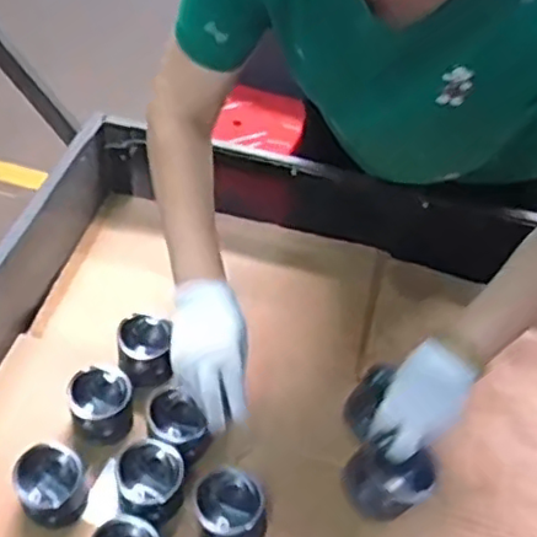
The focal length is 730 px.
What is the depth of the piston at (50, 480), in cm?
94.3
